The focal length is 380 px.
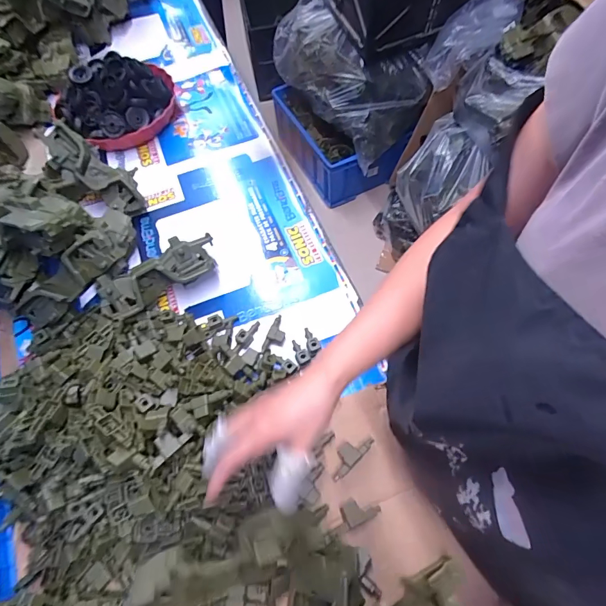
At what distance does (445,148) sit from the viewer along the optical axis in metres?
1.012

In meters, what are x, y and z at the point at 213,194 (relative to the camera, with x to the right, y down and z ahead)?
(-0.167, -0.202, 0.712)

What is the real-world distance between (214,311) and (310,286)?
0.513ft

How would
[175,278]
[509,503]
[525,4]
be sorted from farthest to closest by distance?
1. [525,4]
2. [175,278]
3. [509,503]

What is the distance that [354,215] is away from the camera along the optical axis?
1.686 m

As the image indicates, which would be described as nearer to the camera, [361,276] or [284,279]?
[284,279]

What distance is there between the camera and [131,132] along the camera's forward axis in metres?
0.726

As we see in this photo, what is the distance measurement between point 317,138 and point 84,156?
1.033m

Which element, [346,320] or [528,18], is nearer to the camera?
[346,320]

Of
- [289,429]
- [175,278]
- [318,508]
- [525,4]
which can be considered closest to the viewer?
[289,429]

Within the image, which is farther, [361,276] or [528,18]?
[361,276]

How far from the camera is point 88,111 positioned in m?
0.727

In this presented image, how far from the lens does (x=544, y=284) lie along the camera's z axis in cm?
18.7

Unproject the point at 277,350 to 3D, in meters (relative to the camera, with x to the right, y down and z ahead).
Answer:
(-0.037, 0.069, 0.561)

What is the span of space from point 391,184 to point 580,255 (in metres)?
1.525

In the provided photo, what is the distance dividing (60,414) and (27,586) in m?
0.189

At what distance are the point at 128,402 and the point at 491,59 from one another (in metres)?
1.092

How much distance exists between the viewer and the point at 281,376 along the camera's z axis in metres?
0.518

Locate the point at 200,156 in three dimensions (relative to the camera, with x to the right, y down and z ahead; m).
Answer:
(-0.202, -0.288, 0.755)

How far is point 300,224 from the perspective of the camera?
2.170 ft

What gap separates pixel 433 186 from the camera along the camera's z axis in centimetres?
104.4

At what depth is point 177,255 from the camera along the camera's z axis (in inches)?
21.99

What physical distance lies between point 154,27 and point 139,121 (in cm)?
47.1
